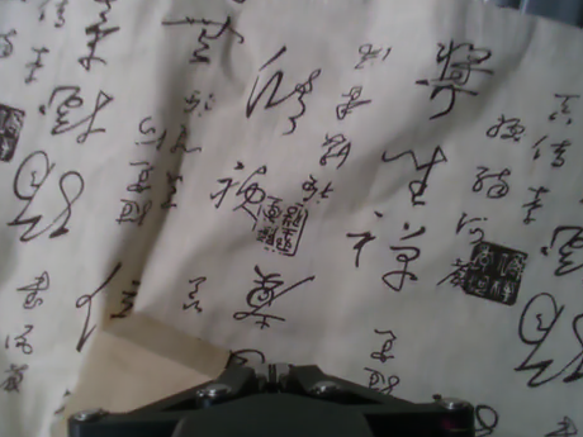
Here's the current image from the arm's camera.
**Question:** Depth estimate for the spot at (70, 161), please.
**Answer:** 31.6 cm

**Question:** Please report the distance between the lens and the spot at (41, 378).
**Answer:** 30.8 cm

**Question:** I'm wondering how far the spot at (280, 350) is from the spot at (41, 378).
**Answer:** 13.0 cm

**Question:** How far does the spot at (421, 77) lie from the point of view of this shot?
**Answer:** 31.3 cm

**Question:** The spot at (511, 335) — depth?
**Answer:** 31.3 cm

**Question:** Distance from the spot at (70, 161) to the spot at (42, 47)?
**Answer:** 6.7 cm

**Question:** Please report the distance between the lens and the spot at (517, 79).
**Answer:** 32.0 cm

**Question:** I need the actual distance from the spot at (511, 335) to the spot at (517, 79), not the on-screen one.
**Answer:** 14.0 cm

